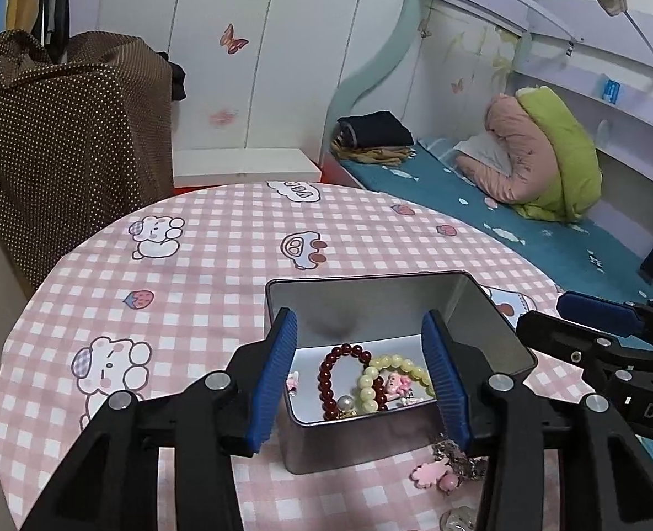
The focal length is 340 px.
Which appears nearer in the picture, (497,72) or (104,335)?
(104,335)

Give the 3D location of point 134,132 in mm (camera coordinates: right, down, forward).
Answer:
(-463, -296, 662)

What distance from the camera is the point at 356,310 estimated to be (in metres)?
0.23

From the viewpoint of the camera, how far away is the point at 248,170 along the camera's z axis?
1.28 meters

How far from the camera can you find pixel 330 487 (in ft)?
0.53

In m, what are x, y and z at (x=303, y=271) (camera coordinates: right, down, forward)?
(-0.022, 0.005, 0.316)

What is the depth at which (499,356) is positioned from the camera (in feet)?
0.65

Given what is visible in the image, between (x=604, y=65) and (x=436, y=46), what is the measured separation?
0.96 m

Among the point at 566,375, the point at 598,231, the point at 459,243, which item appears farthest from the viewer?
the point at 598,231

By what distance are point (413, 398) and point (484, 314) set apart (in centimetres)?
7.6

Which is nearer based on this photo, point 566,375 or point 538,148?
point 566,375

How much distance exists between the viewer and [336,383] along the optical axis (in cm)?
22.1

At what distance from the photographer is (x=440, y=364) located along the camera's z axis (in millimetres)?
91

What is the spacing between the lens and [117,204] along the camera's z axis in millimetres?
657

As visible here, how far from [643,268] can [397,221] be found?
53.16 inches

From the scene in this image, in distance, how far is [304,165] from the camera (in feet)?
4.54

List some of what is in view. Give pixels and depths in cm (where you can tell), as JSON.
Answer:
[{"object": "pale jade pendant", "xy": [457, 528]}, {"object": "pale yellow bead bracelet", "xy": [366, 381]}, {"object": "dark red bead bracelet", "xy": [325, 376]}, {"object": "grey metal tin", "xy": [496, 338], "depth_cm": 20.1}, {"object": "round pink checked table", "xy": [204, 263], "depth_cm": 30.3}, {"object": "pink charm chain", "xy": [440, 467]}]

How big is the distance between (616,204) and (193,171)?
77.63 inches
